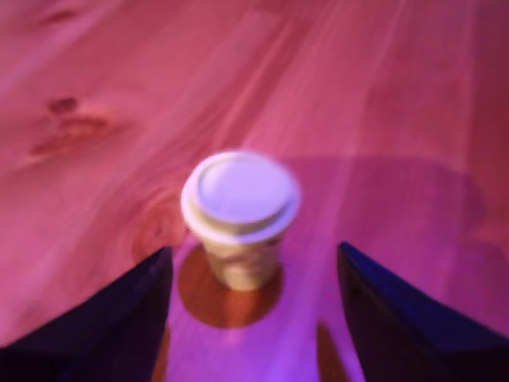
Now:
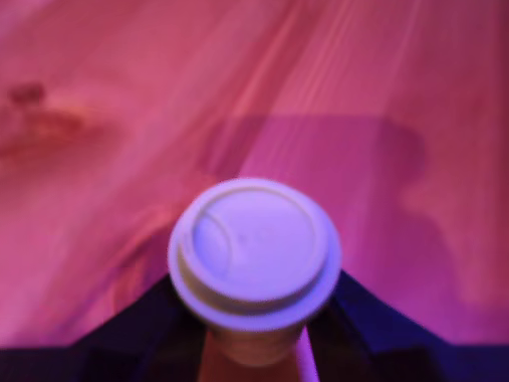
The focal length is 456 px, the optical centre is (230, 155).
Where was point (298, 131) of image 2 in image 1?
[289, 117]
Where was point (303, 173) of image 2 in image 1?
[293, 149]
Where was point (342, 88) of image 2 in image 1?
[329, 82]
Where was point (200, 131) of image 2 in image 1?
[204, 123]
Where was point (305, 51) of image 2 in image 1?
[297, 56]
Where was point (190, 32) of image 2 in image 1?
[197, 49]
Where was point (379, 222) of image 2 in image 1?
[359, 183]
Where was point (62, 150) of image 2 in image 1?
[90, 144]
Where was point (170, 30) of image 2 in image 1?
[180, 49]
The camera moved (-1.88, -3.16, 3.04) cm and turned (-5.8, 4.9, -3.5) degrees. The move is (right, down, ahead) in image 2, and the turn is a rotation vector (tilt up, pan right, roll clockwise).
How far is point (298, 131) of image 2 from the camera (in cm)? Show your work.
Same point in image 1: (289, 117)
Lens distortion: small
Without the rotation = (289, 117) rotated by (5.8, -4.9, 3.5) degrees = (254, 73)
Parallax in y = 73 - 131 = -58 px
Pixels from centre = 73 - 155 = -82 px
Depth = (focal length × move down - pixels from centre × move ahead) / parallax = (456 × (-3.16) - (-82) × 3.04) / (-58) = (-1440.96 - (-249.28)) / (-58) = -1191.68 / (-58) = 20.5 cm
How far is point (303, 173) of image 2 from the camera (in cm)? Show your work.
Same point in image 1: (293, 149)
Lens distortion: small
Without the rotation = (293, 149) rotated by (5.8, -4.9, 3.5) degrees = (256, 106)
Parallax in y = 106 - 173 = -67 px
Pixels from centre = 106 - 155 = -49 px
Depth = (focal length × move down - pixels from centre × move ahead) / parallax = (456 × (-3.16) - (-49) × 3.04) / (-67) = (-1440.96 - (-148.96)) / (-67) = -1292 / (-67) = 19.3 cm
